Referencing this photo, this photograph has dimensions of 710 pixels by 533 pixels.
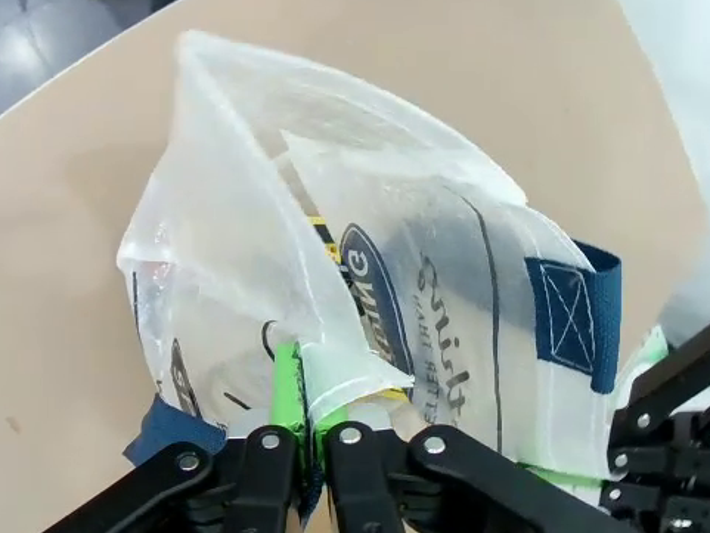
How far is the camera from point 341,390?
134mm

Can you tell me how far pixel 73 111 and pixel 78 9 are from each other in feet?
3.39

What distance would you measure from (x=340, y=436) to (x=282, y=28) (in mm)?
384

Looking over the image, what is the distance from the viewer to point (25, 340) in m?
0.34

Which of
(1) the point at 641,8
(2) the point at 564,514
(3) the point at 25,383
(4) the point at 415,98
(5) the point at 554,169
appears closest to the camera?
(2) the point at 564,514

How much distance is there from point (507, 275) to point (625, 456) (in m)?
0.08

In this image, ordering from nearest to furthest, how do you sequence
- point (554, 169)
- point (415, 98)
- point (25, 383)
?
point (25, 383) → point (415, 98) → point (554, 169)

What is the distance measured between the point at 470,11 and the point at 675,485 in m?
0.47

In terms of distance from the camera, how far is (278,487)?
0.306ft

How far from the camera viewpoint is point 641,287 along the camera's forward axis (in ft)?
2.01

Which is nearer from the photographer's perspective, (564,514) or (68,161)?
(564,514)

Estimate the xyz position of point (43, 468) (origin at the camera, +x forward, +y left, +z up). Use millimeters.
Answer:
(351, 241, -163)

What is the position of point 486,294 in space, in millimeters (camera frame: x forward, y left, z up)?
(179, -45, -10)

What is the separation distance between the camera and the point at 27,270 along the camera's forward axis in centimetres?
34.2

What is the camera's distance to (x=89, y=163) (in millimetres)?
357

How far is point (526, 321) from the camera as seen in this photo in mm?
171

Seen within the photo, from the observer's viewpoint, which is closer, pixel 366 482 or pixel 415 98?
pixel 366 482

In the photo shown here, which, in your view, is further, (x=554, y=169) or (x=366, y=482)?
(x=554, y=169)

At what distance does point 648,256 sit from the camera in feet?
2.02

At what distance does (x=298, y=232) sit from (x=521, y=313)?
7.7 cm

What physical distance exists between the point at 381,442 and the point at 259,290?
80 mm

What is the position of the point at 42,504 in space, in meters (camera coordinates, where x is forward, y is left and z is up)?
(0.349, 0.247, -0.196)

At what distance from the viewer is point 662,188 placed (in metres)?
0.63
